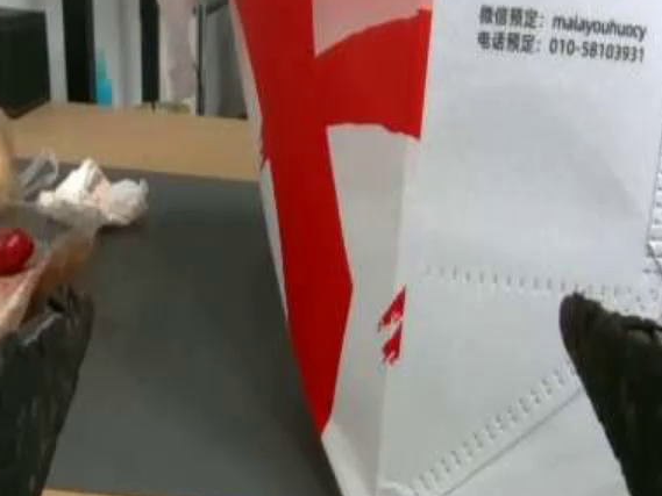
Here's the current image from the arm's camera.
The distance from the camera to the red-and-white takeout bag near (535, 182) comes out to 21.0 cm.
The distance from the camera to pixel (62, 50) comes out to 97.5 cm.
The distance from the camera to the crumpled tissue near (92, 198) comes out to 45.9 cm.
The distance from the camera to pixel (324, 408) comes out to 25.4 cm.
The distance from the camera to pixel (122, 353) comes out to 34.2 cm.
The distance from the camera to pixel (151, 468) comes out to 26.7 cm.
